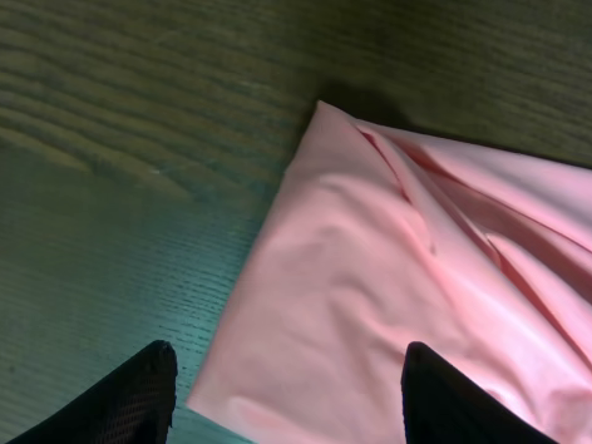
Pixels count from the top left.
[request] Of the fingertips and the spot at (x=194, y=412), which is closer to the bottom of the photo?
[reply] The spot at (x=194, y=412).
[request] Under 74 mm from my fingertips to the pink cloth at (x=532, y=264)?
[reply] No.
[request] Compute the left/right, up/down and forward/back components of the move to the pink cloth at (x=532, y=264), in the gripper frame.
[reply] 132 mm right, 43 mm down, 111 mm forward.
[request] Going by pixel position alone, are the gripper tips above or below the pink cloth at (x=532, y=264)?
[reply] Below.
